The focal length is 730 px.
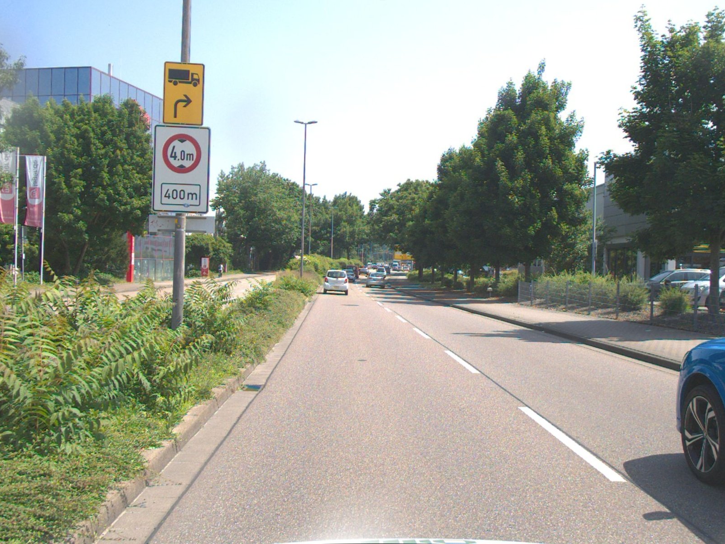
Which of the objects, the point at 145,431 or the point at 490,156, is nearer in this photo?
the point at 145,431

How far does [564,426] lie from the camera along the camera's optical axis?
7.36 m

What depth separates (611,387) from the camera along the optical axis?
1004 centimetres

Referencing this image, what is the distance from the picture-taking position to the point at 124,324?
637 cm

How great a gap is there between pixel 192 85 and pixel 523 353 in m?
7.76

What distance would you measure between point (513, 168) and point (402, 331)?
21338 mm

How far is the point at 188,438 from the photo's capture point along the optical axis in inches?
255

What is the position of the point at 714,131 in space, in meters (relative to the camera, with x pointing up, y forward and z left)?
(3.62, 19.49, -9.49)

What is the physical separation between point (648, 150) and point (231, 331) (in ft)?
44.9

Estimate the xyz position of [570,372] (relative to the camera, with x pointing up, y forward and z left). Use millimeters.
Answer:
(-1513, 11518, -3290)

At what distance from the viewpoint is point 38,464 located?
12.8 feet

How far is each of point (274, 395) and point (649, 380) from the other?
221 inches

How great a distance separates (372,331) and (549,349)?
17.4 feet

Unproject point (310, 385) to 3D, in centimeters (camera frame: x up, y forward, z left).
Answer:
(-145, 983, 70)

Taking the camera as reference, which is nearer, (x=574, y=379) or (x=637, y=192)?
(x=574, y=379)

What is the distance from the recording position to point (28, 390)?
4537mm

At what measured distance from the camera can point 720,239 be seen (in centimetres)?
1923

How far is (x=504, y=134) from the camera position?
38.5 metres

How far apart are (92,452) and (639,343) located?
1303 cm

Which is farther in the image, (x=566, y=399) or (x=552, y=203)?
(x=552, y=203)

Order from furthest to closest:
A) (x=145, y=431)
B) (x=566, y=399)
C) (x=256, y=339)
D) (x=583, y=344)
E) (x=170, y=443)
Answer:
(x=583, y=344) → (x=256, y=339) → (x=566, y=399) → (x=170, y=443) → (x=145, y=431)

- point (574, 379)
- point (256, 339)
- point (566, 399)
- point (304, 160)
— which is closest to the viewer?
point (566, 399)

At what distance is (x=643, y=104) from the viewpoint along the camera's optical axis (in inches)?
755
